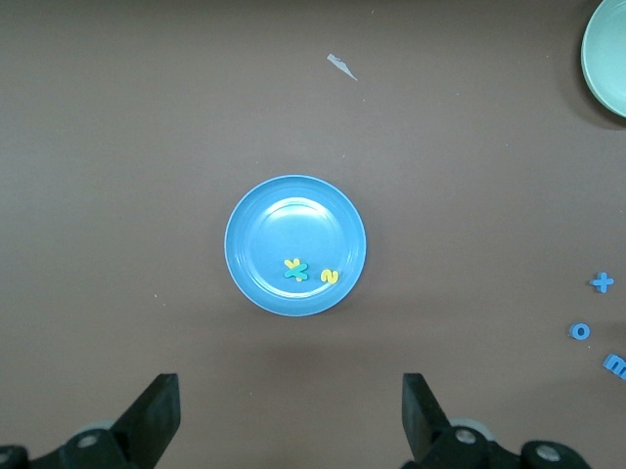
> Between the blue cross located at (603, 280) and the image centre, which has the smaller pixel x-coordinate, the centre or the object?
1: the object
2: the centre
2: the centre
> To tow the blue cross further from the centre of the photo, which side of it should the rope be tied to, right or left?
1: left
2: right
2: right
